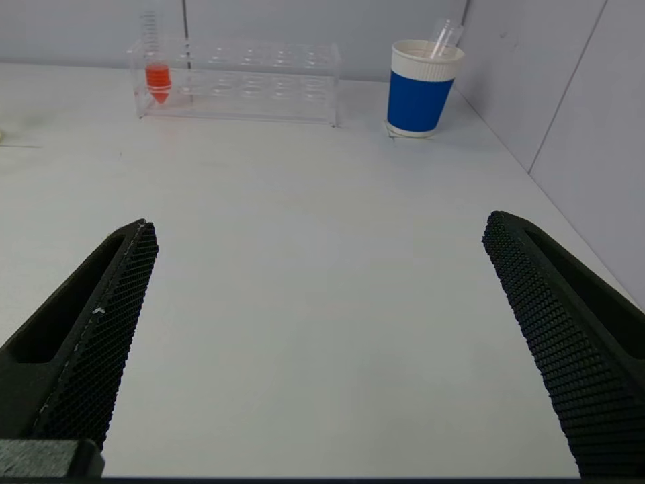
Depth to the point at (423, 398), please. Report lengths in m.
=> Around 0.246 m.
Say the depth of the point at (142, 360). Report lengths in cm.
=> Around 24.4 cm.
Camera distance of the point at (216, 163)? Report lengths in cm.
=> Around 43.1 cm.
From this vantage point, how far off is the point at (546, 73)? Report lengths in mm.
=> Around 450 mm.
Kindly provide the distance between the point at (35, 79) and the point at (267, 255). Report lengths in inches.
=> Around 19.2 in.
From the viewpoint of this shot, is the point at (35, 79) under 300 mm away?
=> No.
